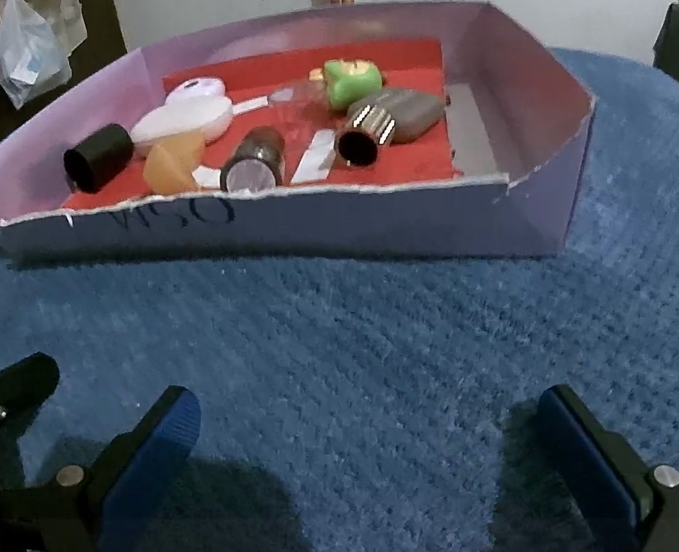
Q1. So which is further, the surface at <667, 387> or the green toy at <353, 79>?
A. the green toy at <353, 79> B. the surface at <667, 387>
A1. A

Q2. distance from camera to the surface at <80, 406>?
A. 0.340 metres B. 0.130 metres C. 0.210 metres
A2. B

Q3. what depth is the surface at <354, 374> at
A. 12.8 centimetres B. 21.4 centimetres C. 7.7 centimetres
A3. A

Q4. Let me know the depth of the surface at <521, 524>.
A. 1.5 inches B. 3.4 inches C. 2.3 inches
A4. B

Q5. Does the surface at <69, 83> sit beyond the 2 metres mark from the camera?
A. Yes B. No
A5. B

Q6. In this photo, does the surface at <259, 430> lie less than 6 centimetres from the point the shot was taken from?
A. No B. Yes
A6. A

